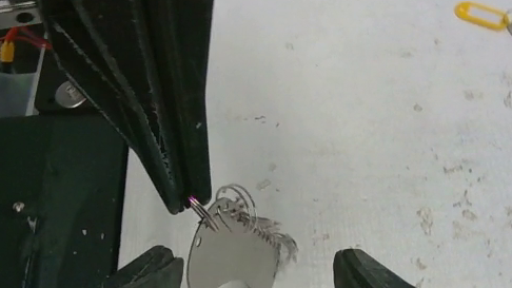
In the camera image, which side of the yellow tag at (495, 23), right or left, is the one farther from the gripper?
Right

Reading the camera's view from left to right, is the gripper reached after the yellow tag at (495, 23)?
No

